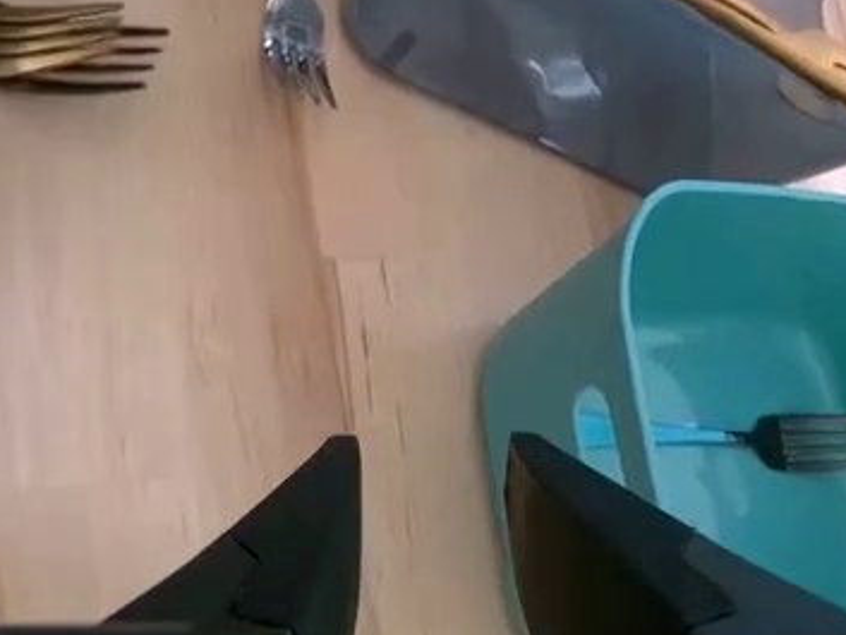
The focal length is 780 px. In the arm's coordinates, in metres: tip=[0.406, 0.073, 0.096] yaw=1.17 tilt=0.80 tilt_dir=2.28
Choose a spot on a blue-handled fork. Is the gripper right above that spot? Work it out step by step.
Blue-handled fork: pixel (758, 439)
Spot straight below the gripper: (232, 526)
Gap right in the picture ≈ 0.203 m
Gap up in the picture ≈ 0.041 m
Picture right, in the arm's axes = (cos(yaw), sin(yaw)) = (cos(1.17), sin(1.17)) = (0.390, 0.921)
Picture up, in the arm's axes = (-sin(yaw), cos(yaw)) = (-0.921, 0.390)
Move = gap right · picture right + gap up · picture up = 0.203 · (0.390, 0.921) + 0.041 · (-0.921, 0.390) = (0.041, 0.203) m
Target = tip + move = (0.406, 0.073) + (0.041, 0.203) = (0.447, 0.276) m
Length of the move = √(0.041² + 0.203²) = 0.207 m
Lined up (within 0.02 m)? 0.207 ≥ 0.02, so no
